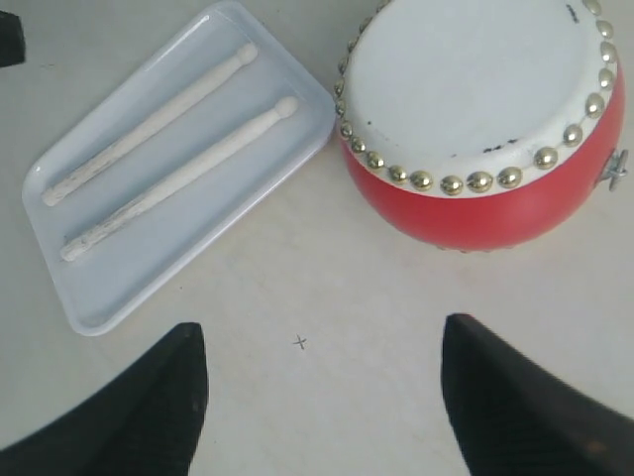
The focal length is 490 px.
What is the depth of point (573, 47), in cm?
20.0
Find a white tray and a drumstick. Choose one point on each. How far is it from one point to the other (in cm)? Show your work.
White tray: at (100, 287), depth ~ 38.4 cm
Drumstick: at (225, 69), depth ~ 40.3 cm
Gap across the image ~ 19.9 cm
Depth gap = 40.3 - 38.4 = 1.9 cm
Straight-line distance = sqrt(gap across the image**2 + depth gap**2) = sqrt(19.9**2 + 1.9**2) = 20.0 cm
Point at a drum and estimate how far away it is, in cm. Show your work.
Position in the image: (480, 108)
Edge pixels: (338, 125), (621, 125)
Apparent size = 621 - 338 = 283 px
True size ~ 12.5 cm
Distance from the camera = focal length * true size / apparent size = 490 * 12.5 / 283 = 21.6 cm
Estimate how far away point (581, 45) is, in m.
0.199
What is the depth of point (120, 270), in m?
0.383
